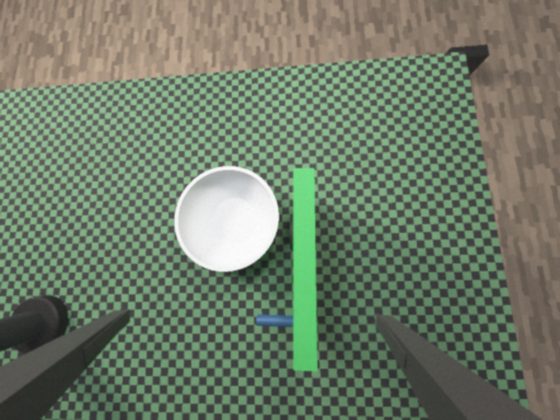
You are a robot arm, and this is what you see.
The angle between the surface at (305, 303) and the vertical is 90°.
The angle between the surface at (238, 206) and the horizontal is 0°.
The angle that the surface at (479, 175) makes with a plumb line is 90°.
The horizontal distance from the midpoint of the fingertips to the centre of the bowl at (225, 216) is 11.8 centimeters.
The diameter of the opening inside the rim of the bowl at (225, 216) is 15.1 centimeters.
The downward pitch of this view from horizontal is 80°.
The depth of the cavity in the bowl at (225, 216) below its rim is 4.8 centimeters.
